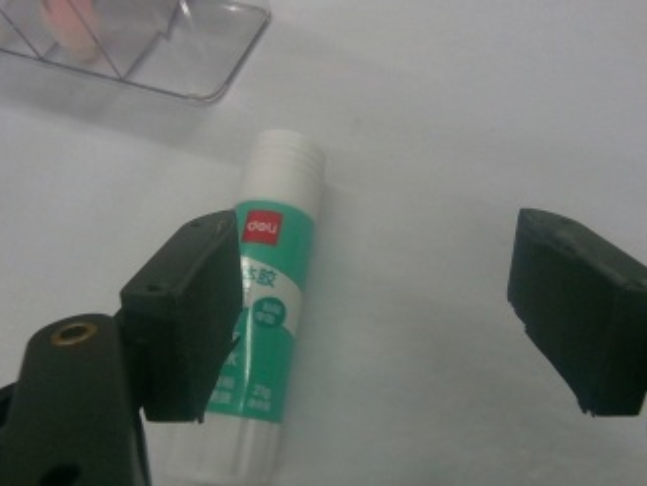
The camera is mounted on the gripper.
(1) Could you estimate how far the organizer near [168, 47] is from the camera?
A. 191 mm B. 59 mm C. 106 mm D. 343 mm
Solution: A
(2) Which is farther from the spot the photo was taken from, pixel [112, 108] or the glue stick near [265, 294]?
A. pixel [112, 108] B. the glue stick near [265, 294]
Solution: A
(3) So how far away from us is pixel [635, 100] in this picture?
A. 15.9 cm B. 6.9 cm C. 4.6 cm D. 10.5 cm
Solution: A
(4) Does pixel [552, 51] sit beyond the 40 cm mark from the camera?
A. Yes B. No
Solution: B
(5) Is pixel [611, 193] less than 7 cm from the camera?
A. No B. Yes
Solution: A
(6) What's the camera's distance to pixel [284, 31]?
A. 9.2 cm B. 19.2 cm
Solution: B
